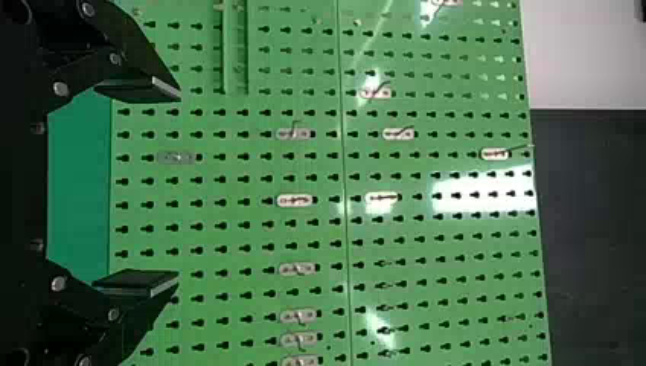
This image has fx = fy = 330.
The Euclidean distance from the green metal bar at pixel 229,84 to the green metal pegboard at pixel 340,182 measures 369 mm.
